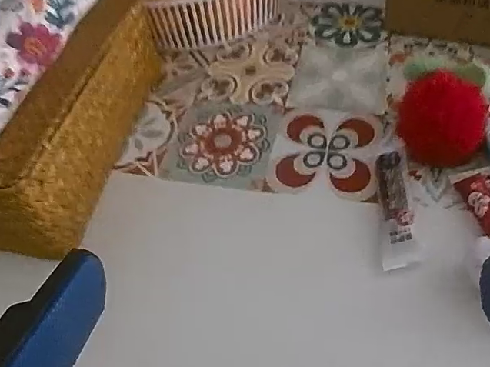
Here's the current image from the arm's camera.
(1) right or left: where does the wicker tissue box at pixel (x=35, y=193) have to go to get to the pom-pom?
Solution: right
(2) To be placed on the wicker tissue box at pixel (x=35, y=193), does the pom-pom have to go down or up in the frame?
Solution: down
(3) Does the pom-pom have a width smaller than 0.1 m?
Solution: Yes
